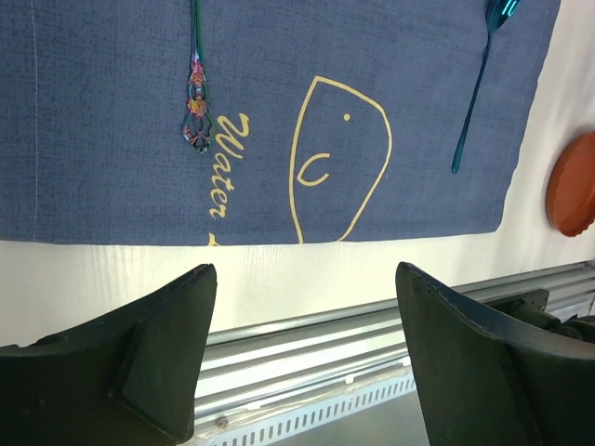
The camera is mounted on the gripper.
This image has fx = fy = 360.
Q: How deep is the woven blue placemat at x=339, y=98 relative to the fingertips, in the gripper's pointing direction? Answer in a sentence.
A: To be level with the woven blue placemat, the gripper must still advance 21 cm.
Q: What's the lateral misalignment of the woven blue placemat relative to the jaws? Answer in a sentence.
A: The lateral offset of the woven blue placemat from the gripper fingertips is 3 cm right.
Q: Is the iridescent utensil at x=500, y=14 less than 20 cm away from the gripper tips or not? Answer yes or no.
A: no
